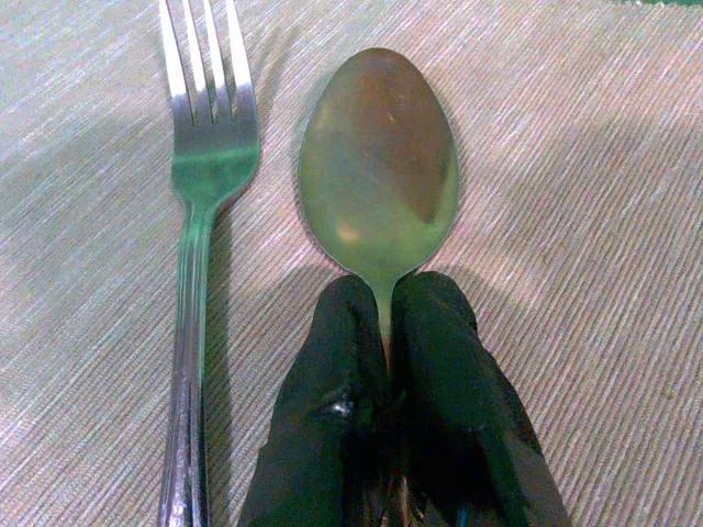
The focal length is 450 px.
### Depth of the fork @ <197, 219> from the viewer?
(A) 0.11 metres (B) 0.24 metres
(A) 0.11 metres

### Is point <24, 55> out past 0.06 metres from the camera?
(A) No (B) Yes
(B) Yes

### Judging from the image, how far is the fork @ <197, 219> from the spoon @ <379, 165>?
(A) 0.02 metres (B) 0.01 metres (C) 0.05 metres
(C) 0.05 metres

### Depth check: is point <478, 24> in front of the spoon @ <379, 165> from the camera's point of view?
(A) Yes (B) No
(B) No

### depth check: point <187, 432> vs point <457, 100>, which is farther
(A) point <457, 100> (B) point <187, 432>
(A) point <457, 100>

